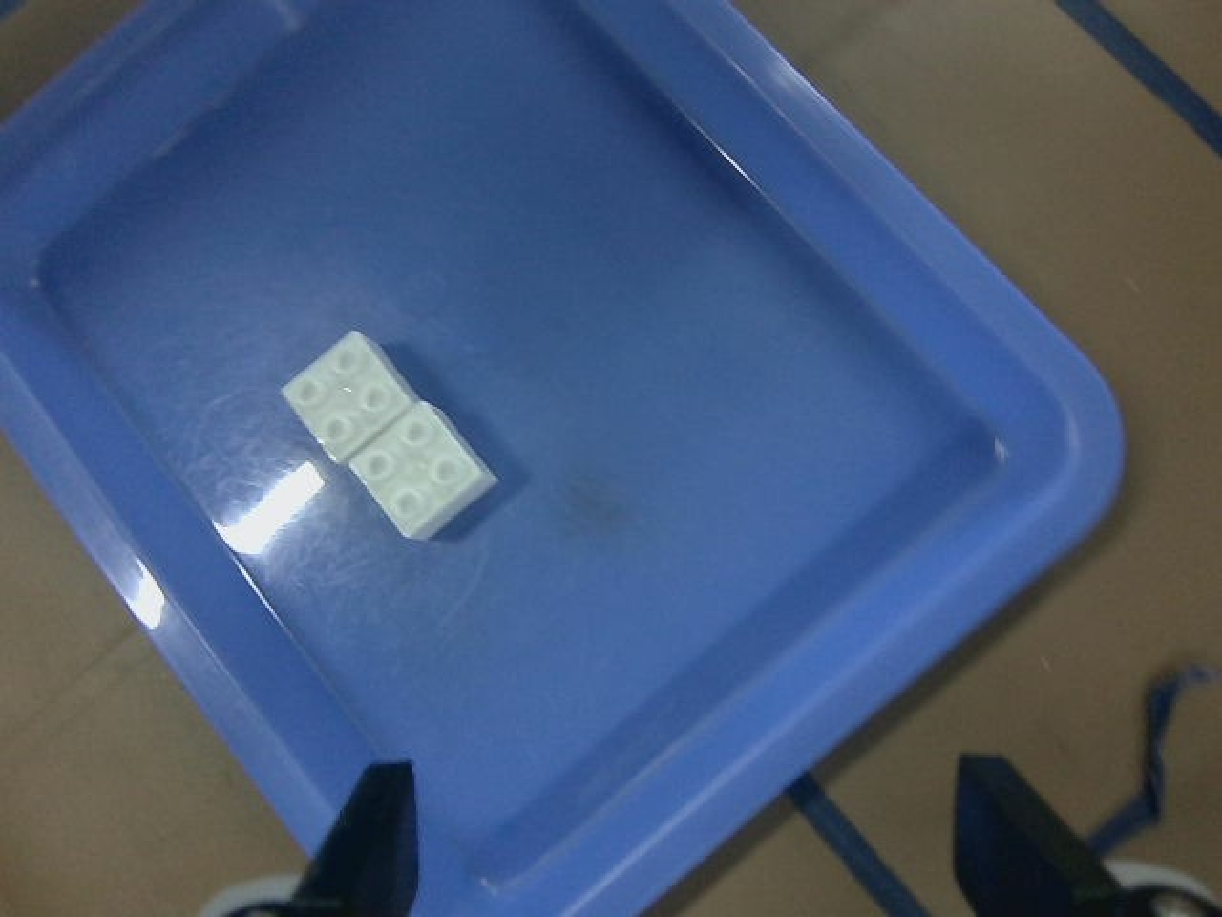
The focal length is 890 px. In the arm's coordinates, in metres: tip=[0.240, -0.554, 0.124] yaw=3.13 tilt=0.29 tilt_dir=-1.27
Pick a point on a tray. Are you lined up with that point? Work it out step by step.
Tray: at (787, 438)
Going straight down, the gripper lands at: (695, 710)
Gap right in the image ~ 0.033 m
Gap up in the image ~ 0.084 m
Image right, in the arm's axes = (cos(yaw), sin(yaw)) = (cos(3.13), sin(3.13)) = (-1.000, 0.012)
Image up, in the arm's axes = (-sin(yaw), cos(yaw)) = (-0.012, -1.000)
Move = gap right * image right + gap up * image up = 0.033 * (-1.000, 0.012) + 0.084 * (-0.012, -1.000) = (-0.034, -0.084) m
Goal = tip + move = (0.240, -0.554) + (-0.034, -0.084) = (0.206, -0.638) m
Distance to move = sqrt((-0.034)**2 + (-0.084)**2) = 0.091 m
Lined up (within 0.02 m)? 0.091 >= 0.02, so no
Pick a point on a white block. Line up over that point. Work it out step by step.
White block: at (350, 392)
Going straight down, the gripper lands at: (695, 710)
Gap right in the image ~ -0.105 m
Gap up in the image ~ 0.102 m
Image right, in the arm's axes = (cos(yaw), sin(yaw)) = (cos(3.13), sin(3.13)) = (-1.000, 0.012)
Image up, in the arm's axes = (-sin(yaw), cos(yaw)) = (-0.012, -1.000)
Move = gap right * image right + gap up * image up = -0.105 * (-1.000, 0.012) + 0.102 * (-0.012, -1.000) = (0.104, -0.103) m
Goal = tip + move = (0.240, -0.554) + (0.104, -0.103) = (0.344, -0.657) m
Distance to move = sqrt(0.104**2 + (-0.103)**2) = 0.146 m
Lined up before the move (within 0.02 m)? 0.146 >= 0.02, so no
